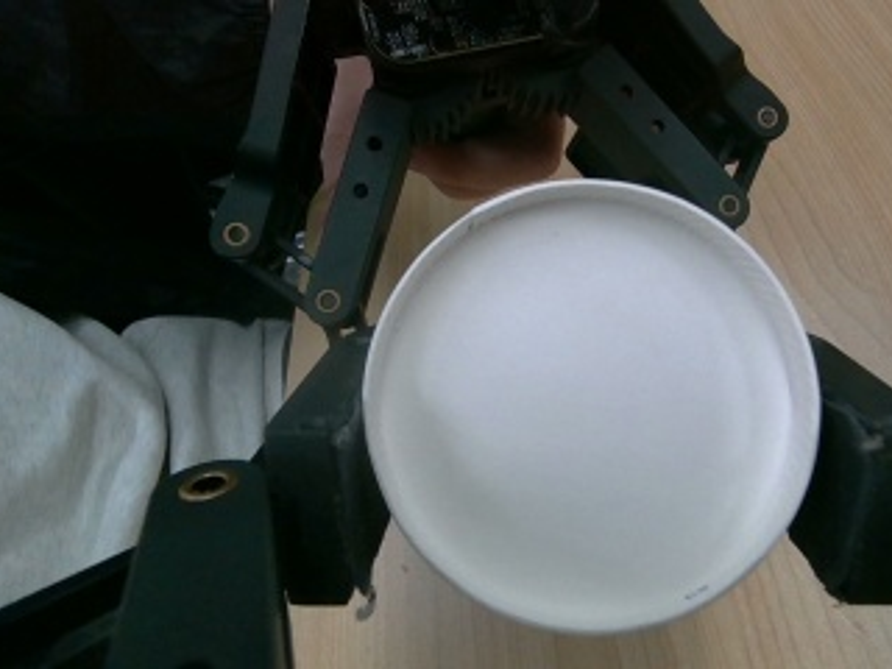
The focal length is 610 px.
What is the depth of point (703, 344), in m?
0.078
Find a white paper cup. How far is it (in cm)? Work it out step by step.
Location: (589, 383)
Endpoints: (431, 245), (750, 565)
Span in the image = √((750 - 431)² + (565 - 245)²) = 452 px
Actual span ≈ 5.6 cm
Depth = focal length × actual span / span in the image = 610 × 5.6 / 452 = 7.6 cm
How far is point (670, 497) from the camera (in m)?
0.076
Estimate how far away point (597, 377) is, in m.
0.078
